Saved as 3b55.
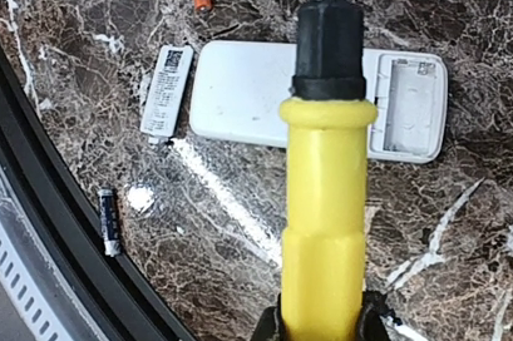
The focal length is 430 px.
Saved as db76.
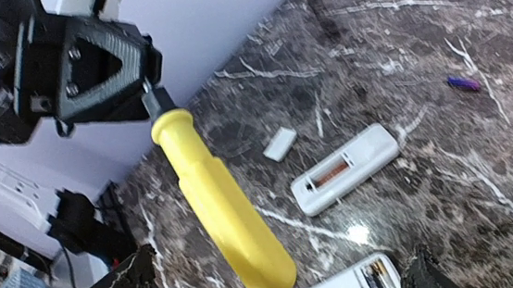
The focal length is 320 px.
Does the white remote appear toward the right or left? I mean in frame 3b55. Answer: Left
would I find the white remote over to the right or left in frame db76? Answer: Right
